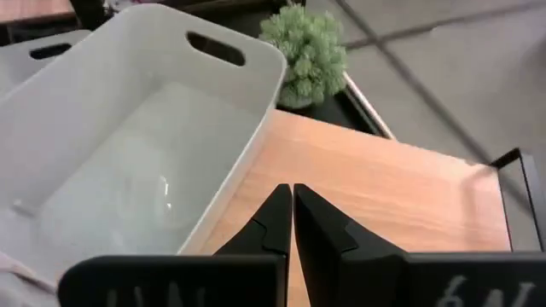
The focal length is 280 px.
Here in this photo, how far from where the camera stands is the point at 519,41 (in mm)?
1873

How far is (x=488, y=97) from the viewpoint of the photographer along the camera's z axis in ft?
5.14

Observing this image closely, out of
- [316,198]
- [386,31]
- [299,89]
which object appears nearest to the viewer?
[316,198]

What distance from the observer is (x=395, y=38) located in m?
1.79

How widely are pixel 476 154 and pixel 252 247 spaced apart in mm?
1635

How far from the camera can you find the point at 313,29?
0.35 metres

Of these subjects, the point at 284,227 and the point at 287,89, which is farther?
the point at 287,89

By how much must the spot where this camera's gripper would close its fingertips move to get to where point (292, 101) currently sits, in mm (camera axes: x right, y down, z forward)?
(19, -89, 278)

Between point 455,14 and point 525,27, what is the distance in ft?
1.62

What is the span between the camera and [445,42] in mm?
1808

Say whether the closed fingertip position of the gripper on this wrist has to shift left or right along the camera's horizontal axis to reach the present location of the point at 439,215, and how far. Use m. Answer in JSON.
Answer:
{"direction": "right", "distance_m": 0.170}

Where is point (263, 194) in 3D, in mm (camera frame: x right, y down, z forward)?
(-8, 43, 291)

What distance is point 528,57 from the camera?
5.853 ft

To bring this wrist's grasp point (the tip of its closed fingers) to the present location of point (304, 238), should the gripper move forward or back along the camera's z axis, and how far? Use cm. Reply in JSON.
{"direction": "back", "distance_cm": 2.5}

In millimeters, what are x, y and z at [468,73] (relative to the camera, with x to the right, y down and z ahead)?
(1190, -475, 1661)

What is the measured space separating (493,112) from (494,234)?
1.58m

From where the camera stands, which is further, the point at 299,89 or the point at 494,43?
the point at 494,43

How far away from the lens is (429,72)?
1642 millimetres

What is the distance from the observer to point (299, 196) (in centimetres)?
9.2

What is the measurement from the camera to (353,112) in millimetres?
448

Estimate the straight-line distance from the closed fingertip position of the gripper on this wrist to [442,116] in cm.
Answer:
163.5

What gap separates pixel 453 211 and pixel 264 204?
0.976 ft

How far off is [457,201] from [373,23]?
1854 millimetres

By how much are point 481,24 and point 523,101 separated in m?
0.72

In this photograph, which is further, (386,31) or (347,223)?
(386,31)

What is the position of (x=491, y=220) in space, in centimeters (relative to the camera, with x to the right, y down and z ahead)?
(24.3, 7.4, 30.3)

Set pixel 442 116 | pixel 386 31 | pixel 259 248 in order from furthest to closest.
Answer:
pixel 386 31
pixel 442 116
pixel 259 248
